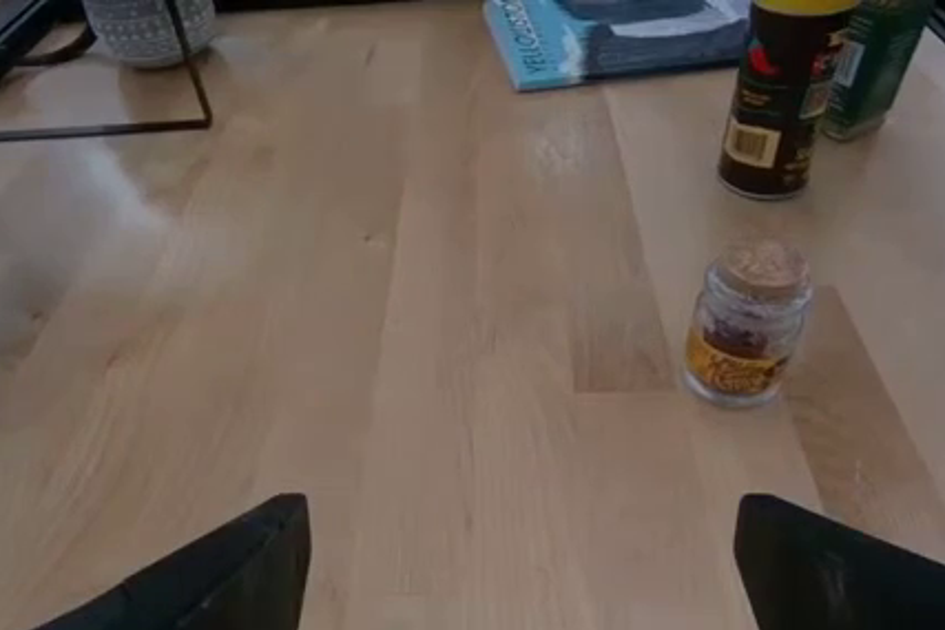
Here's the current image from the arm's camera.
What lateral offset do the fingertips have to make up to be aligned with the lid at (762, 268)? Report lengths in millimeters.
99 millimeters right, more or less.
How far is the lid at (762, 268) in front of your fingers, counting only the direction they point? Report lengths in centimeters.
Roughly 16.6 centimeters ahead of the tips.
